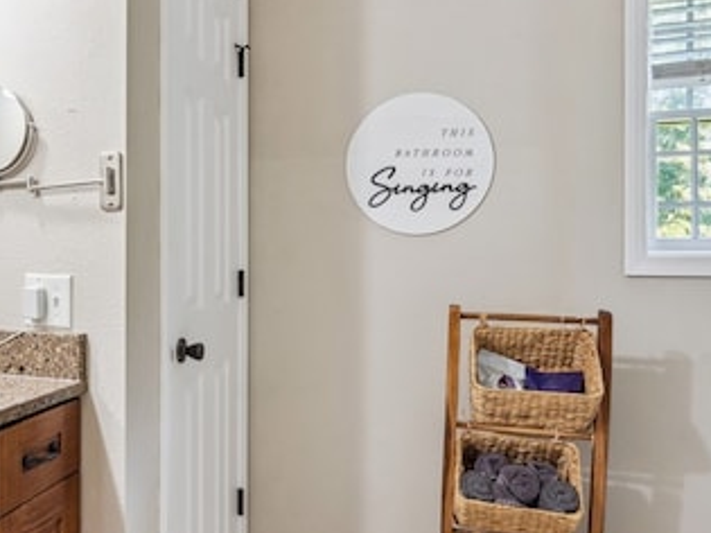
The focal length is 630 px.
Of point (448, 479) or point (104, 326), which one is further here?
point (448, 479)

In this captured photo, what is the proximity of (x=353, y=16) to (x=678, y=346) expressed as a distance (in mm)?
1410

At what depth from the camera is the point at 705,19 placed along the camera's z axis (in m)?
2.11

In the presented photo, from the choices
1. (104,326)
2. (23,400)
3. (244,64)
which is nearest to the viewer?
(23,400)

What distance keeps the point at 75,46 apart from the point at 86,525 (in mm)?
1082

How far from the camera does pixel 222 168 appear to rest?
1938 millimetres

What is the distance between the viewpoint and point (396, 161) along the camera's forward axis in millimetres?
2144

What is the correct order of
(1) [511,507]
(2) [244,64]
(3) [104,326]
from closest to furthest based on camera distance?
1. (3) [104,326]
2. (1) [511,507]
3. (2) [244,64]

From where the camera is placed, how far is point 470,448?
2002 mm

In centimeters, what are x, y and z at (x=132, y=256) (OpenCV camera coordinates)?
(-50, -2, 133)

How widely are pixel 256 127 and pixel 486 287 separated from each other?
3.05 feet

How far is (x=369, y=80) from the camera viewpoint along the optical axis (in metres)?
2.15

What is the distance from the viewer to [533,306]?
6.93ft

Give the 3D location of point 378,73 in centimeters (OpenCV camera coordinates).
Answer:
(6, -64, 214)

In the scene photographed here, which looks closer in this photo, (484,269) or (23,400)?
(23,400)

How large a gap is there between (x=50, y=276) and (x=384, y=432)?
127cm

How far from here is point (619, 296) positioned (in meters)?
2.09

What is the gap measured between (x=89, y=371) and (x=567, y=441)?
137 cm

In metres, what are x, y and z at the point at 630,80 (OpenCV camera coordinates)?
(0.77, -0.55, 2.05)

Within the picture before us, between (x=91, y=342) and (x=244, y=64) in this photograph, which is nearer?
(x=91, y=342)

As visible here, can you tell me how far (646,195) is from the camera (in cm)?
206

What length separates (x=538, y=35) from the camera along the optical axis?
2.08m

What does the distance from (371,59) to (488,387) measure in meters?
1.10
